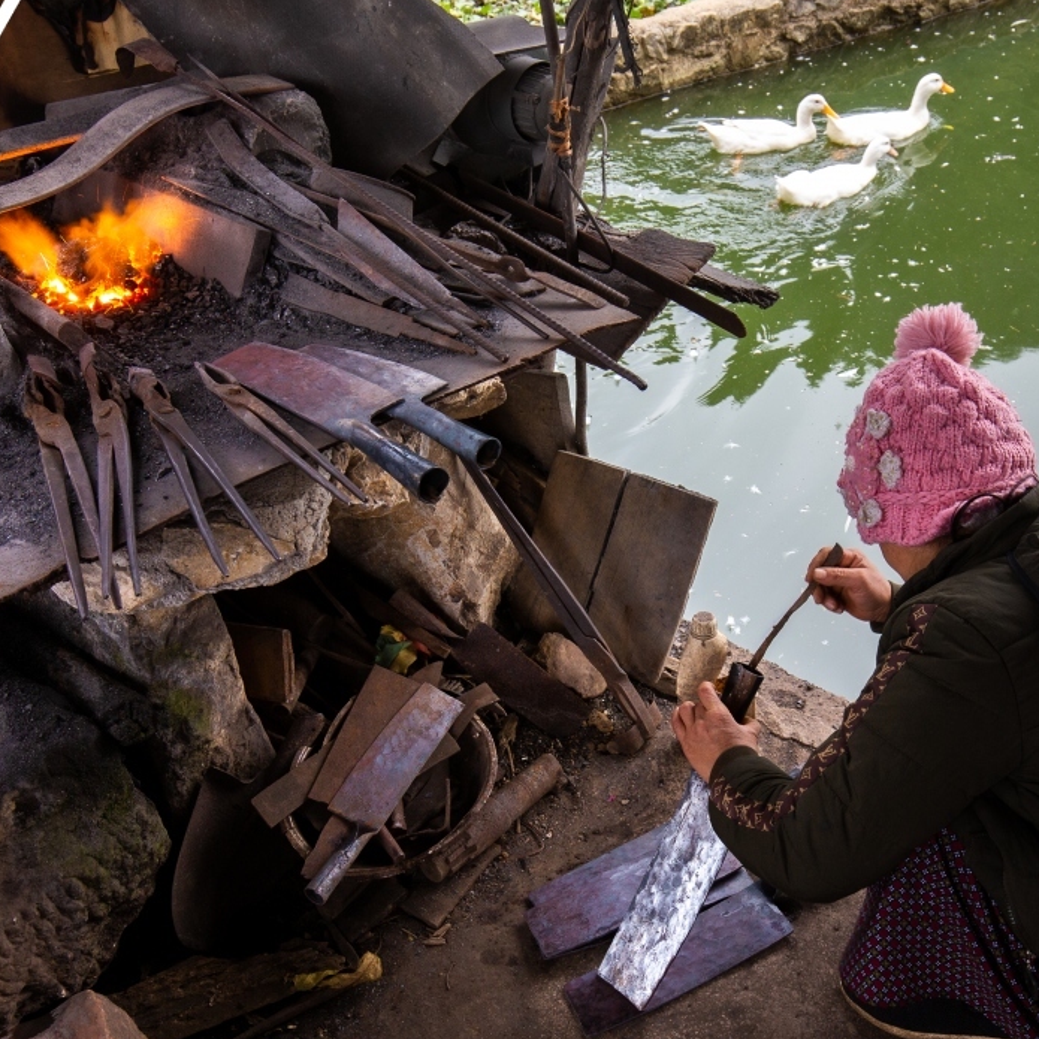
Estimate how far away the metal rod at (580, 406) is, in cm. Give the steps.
Endpoints: (580, 359), (581, 454)
Actual size ≈ 36.1 cm
Size in the image = √((581 − 580)² + (454 − 359)²) = 95 px
Focal length ≈ 1120 px
Depth = focal length × actual size ÷ size in the image = 1120 × 36.1 ÷ 95 = 425.6 cm
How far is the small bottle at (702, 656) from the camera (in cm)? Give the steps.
Endpoints: (708, 611), (682, 702)
Actual size ≈ 32.0 cm
Size in the image = √((708 − 682)² + (702 − 611)²) = 95 px
Depth = focal length × actual size ÷ size in the image = 1120 × 32.0 ÷ 95 = 377.3 cm
